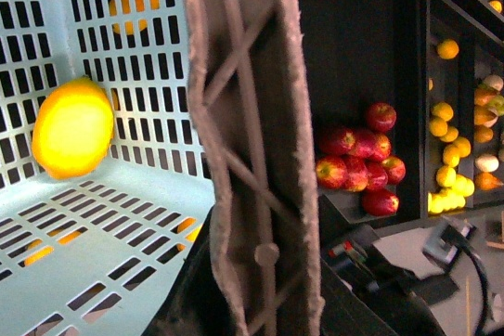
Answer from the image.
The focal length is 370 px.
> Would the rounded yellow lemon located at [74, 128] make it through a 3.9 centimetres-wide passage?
no
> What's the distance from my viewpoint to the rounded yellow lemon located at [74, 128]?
0.283 metres
